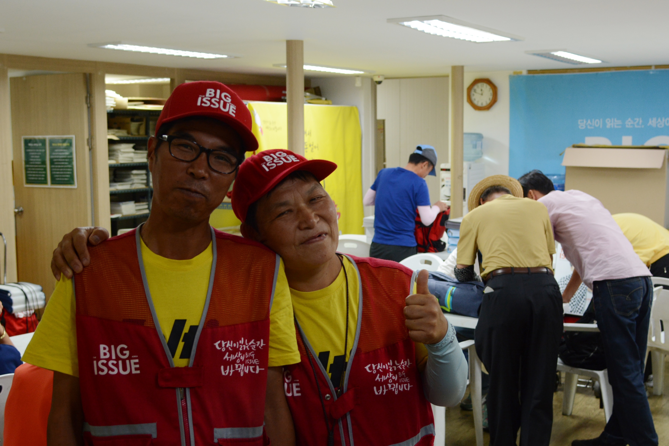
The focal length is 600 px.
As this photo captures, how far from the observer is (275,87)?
7219 mm

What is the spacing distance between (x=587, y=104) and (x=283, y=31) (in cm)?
429

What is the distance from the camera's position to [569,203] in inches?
134

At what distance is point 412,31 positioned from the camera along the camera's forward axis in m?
3.98

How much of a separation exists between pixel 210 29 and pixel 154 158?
2.80 m

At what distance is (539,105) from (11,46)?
17.9 feet

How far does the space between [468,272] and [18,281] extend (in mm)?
5016

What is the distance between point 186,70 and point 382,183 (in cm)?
288

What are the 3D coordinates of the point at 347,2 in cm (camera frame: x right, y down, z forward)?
(7, -109, 298)

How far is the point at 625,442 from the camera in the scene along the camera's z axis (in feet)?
10.6

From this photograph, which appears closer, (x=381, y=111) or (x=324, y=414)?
(x=324, y=414)

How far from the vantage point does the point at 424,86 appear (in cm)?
838

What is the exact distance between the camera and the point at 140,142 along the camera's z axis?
700 centimetres

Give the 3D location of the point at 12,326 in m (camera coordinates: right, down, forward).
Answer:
(-2.42, 0.78, 4.51)

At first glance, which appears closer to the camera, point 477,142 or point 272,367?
point 272,367

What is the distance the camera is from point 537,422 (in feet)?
10.1

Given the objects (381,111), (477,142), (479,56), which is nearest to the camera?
(479,56)

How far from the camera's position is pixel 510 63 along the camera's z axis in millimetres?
6391

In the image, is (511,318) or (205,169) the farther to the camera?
(511,318)

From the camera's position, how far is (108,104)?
242 inches

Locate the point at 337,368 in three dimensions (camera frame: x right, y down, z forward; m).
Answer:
(0.01, 0.33, 1.36)

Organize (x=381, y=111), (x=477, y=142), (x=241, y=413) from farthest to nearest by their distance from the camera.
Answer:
(x=381, y=111) > (x=477, y=142) > (x=241, y=413)

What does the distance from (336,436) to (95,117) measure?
5360 mm
